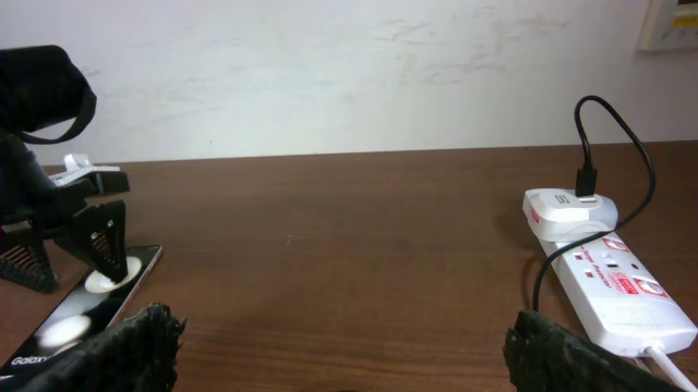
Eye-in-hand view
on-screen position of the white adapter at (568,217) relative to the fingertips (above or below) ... Above.
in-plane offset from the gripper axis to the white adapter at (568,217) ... 19.9cm right, 7.9cm down.
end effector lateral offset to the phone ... 25.3cm left.
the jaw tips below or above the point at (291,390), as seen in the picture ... Above.
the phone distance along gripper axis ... 18.7cm.
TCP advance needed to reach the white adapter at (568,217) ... 20.9cm.
